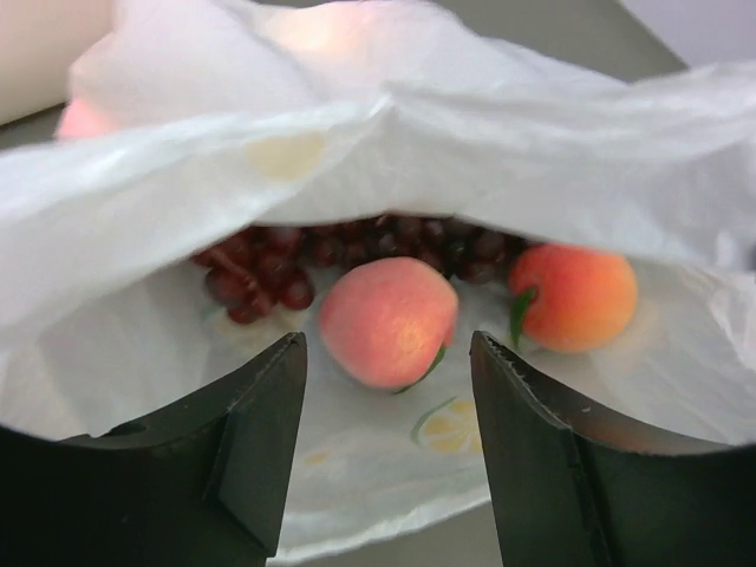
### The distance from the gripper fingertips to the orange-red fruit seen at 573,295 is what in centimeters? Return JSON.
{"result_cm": 16.2}

